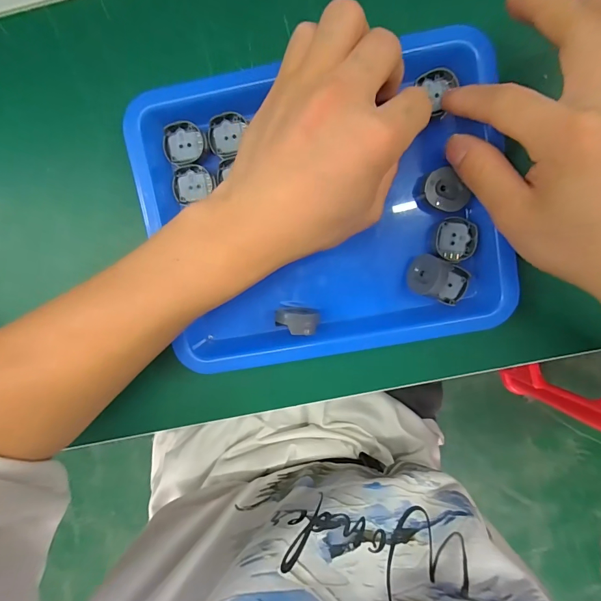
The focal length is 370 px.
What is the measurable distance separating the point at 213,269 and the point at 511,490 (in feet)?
3.761

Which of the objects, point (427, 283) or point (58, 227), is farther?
point (58, 227)

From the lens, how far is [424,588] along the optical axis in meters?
0.213

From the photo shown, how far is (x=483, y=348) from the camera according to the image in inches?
10.55

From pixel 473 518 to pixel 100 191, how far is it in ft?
1.100

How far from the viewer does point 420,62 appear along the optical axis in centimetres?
21.6

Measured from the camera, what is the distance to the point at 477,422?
1008 millimetres

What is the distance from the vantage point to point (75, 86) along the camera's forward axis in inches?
9.62

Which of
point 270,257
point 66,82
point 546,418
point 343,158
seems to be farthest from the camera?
point 546,418

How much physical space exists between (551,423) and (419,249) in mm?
965

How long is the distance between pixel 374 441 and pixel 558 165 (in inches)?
11.61

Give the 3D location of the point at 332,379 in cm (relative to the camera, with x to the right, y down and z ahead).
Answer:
(2.4, 5.9, 27.9)

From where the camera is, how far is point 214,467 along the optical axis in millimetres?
355

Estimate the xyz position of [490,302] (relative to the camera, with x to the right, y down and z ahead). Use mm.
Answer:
(119, 1, 235)

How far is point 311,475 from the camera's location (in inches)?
12.06

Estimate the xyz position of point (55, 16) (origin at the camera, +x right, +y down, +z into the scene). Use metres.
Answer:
(-0.156, -0.181, 0.238)

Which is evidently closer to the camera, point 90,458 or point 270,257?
point 270,257

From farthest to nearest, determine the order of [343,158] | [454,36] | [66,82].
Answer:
1. [66,82]
2. [454,36]
3. [343,158]

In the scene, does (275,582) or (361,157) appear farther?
(275,582)

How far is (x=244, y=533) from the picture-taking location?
0.853 feet

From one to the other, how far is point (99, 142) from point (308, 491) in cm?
28.8

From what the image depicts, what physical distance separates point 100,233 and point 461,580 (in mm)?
316

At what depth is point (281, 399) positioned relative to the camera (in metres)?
0.282
